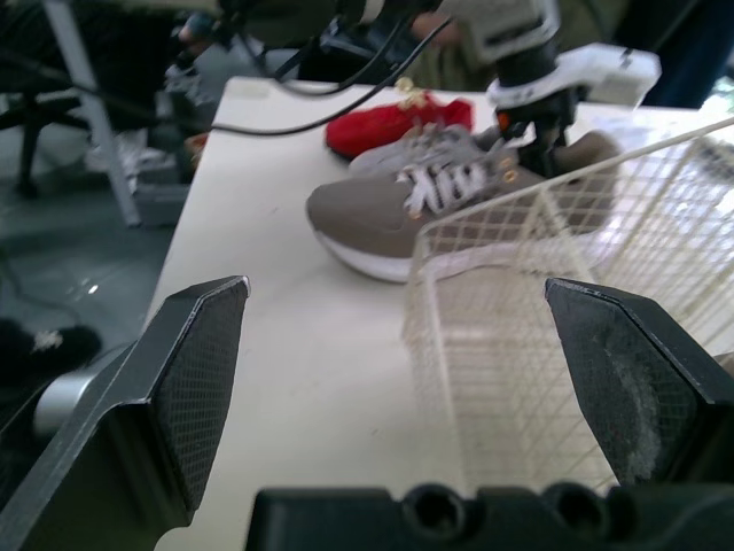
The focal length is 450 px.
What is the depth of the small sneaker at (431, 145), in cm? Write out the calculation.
Physical span ≈ 13.1 cm
Opposite edges: (358, 156), (499, 136)
Span in pixels = √((499 - 358)² + (156 - 136)²) = 142 px
Distance from the camera = focal length · physical span / span in pixels = 450 · 13.1 / 142 = 41.5 cm
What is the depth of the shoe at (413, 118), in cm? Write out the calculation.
Physical span ≈ 16.2 cm
Opposite edges: (325, 141), (471, 104)
Span in pixels = √((471 - 325)² + (141 - 104)²) = 151 px
Distance from the camera = focal length · physical span / span in pixels = 450 · 16.2 / 151 = 48.3 cm
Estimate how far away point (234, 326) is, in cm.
9.2
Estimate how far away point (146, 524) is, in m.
0.062
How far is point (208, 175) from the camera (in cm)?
45.4
